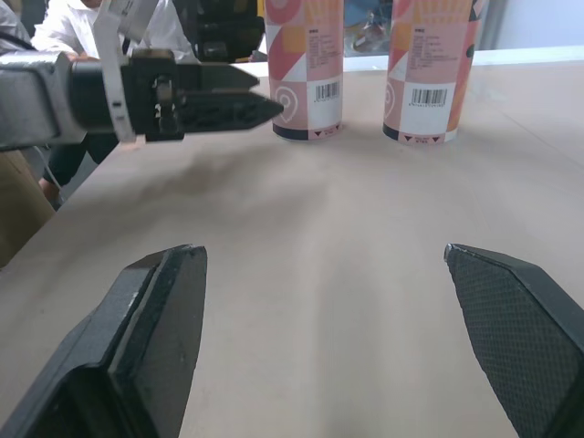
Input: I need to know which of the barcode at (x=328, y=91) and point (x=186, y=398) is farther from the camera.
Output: barcode at (x=328, y=91)
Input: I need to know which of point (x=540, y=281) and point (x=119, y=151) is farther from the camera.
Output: point (x=119, y=151)
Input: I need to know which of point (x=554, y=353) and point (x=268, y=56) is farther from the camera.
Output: point (x=268, y=56)
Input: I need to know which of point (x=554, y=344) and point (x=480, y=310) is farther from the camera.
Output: point (x=480, y=310)
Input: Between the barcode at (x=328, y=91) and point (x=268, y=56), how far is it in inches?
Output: 2.3
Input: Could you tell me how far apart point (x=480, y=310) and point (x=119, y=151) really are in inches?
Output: 13.4
